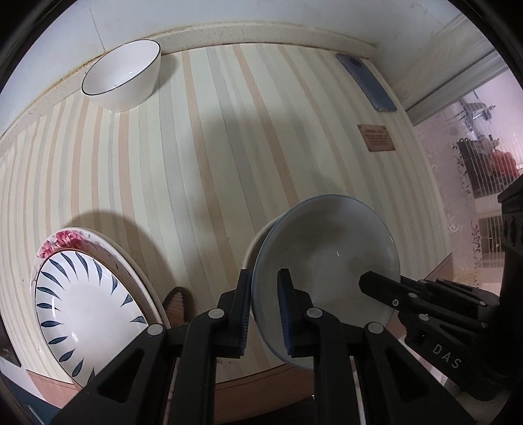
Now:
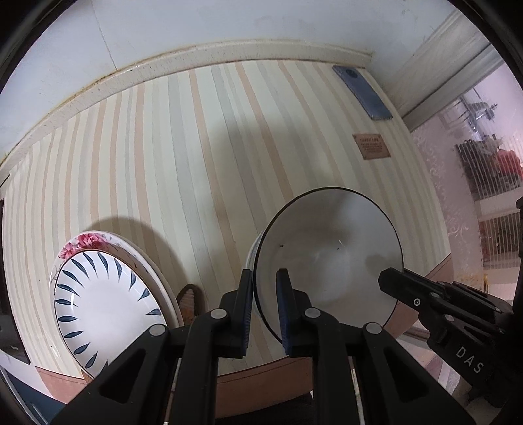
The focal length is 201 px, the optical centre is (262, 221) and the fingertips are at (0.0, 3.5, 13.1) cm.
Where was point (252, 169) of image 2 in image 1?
[249, 159]
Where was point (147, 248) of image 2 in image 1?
[130, 247]
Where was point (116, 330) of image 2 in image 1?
[100, 337]
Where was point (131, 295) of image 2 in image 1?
[113, 300]
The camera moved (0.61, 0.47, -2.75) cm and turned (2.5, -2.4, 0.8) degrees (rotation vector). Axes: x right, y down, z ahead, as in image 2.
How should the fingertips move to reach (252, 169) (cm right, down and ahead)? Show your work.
Match in image 1: (249, 159)
Lens distortion: small
Corrected for the turn = (249, 159) rotated by (-2.5, 2.4, -0.8) degrees = (257, 169)
Shift in x = 257 - 252 = 5 px, too small to triangulate
Depth ≈ 25.1 cm
Right of the camera = (x - centre x) × depth / focal length = (252 - 262) × 25.1 / 201 = -1.2 cm
Down from the camera = (y - centre y) × depth / focal length = (169 - 221) × 25.1 / 201 = -6.5 cm
Offset = (right, down, depth) - fingertips = (-1.2, -6.5, 25.1) - (0.0, 3.5, 13.1) = (-1.2, -10.0, 12.0) cm
Is that point where the fingertips would close? no
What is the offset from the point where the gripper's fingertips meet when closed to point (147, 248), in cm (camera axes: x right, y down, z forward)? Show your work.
Match in image 1: (130, 247)
Lens distortion: too large to triangulate
Depth ≈ 21.3 cm
Right of the camera ≈ -13.8 cm
Down from the camera ≈ 3.2 cm
Offset = (right, down, depth) - fingertips = (-13.8, 3.2, 21.3) - (0.0, 3.5, 13.1) = (-13.8, -0.3, 8.2) cm
Is that point where the fingertips would close? no
